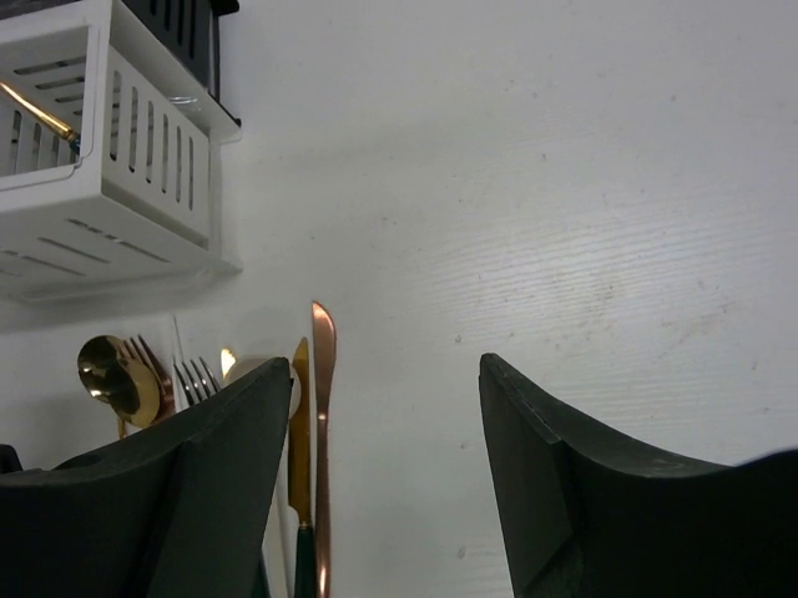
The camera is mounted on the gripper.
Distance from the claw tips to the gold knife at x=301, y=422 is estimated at 7.2 in.
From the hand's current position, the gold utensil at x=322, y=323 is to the left.
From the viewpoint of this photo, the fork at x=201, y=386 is 13.0 in away.
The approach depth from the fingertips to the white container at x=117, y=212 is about 4.0 in.
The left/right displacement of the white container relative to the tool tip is 5.1 in left.
